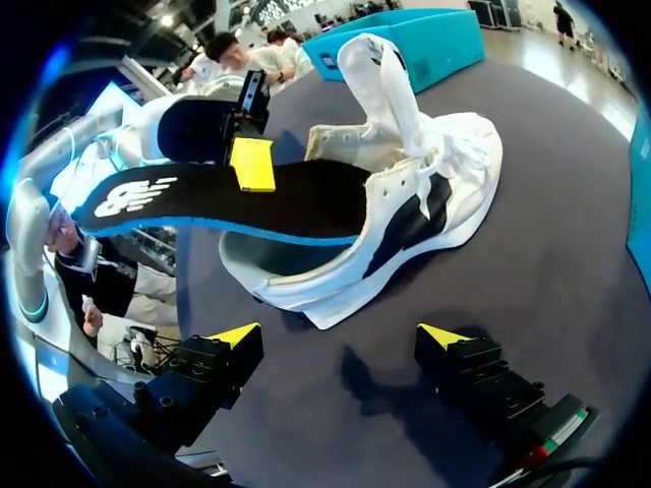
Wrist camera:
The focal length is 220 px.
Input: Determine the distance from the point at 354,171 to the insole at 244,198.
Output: 9 cm
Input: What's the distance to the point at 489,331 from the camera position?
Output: 14 cm
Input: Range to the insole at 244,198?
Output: 11 cm
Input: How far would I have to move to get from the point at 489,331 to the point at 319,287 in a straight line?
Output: 15 cm
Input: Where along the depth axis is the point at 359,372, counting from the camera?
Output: 17 cm
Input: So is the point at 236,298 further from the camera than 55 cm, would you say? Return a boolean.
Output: False
